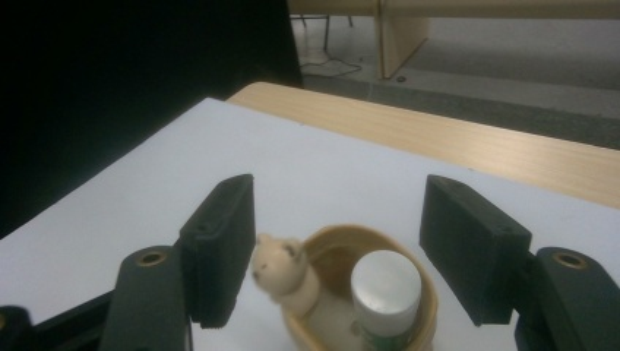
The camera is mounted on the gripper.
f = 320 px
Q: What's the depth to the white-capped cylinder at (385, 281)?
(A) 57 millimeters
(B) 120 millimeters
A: B
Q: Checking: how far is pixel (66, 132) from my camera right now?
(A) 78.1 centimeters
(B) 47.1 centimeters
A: A
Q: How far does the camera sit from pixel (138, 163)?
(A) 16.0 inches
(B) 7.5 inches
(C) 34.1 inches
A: A
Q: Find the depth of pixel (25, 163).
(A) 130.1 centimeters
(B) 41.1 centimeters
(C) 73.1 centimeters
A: C
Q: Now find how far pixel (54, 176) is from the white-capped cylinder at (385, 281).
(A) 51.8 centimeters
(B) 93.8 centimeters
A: B
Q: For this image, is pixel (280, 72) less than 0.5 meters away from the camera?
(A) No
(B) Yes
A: A
